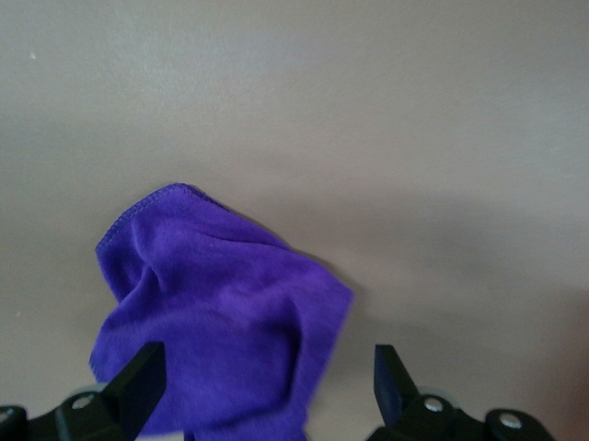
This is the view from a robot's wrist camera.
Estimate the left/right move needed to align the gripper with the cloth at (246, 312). Probably 1.8 cm left.
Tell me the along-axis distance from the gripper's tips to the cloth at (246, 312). The cloth at (246, 312): 4.5 cm.
